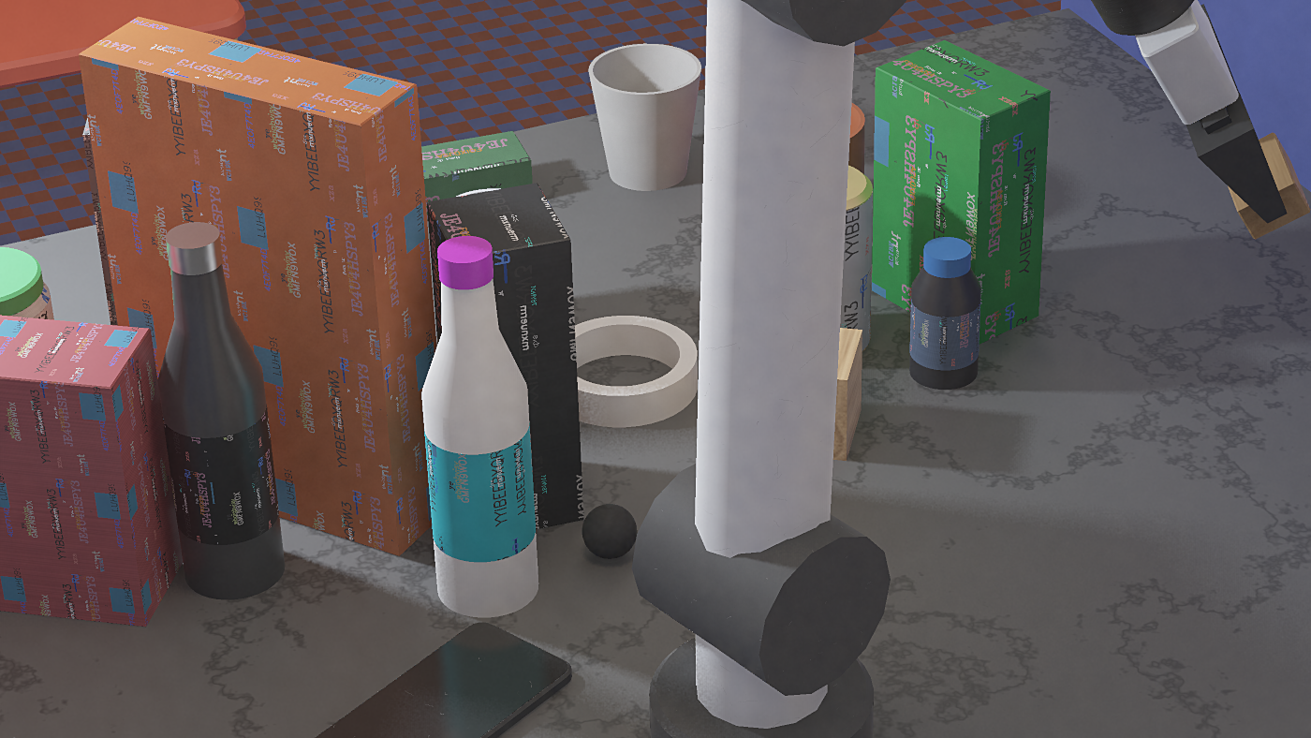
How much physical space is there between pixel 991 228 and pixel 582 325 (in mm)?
275

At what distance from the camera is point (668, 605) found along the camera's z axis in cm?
155.1

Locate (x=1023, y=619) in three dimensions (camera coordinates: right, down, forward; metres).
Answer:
(0.213, 0.145, 1.695)

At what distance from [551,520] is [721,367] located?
35.0 cm

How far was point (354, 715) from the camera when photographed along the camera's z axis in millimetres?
1623

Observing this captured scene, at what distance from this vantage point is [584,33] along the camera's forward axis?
4301 millimetres

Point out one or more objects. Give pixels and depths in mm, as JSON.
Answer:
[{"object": "box", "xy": [961, 177], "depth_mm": 1889}]

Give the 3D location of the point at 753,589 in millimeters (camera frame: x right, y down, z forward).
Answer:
(50, 113, 1495)

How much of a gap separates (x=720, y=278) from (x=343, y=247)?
30.7 cm

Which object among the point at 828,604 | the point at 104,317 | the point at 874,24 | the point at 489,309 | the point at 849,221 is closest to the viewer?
the point at 874,24

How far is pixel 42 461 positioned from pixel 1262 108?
0.961m

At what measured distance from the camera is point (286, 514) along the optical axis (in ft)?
5.889

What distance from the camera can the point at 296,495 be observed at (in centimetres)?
178.2

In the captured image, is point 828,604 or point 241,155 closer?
point 828,604

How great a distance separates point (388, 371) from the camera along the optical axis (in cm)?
169.6

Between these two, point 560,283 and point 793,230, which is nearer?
point 793,230

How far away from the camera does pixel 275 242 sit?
1.683 m

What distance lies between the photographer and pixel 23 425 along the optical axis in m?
1.647
